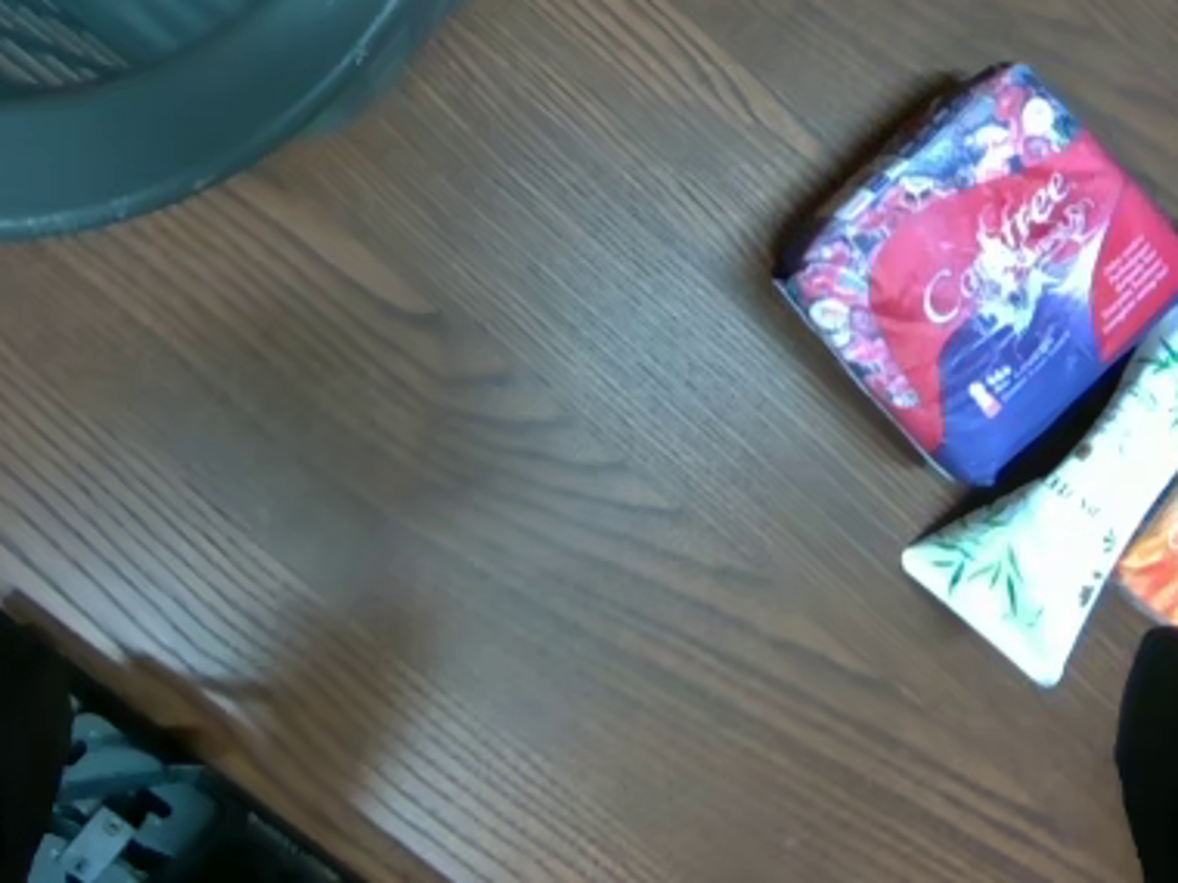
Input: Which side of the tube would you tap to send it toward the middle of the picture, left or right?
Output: right
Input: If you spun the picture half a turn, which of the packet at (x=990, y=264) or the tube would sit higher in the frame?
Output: the tube
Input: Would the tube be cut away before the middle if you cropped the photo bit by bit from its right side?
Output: yes
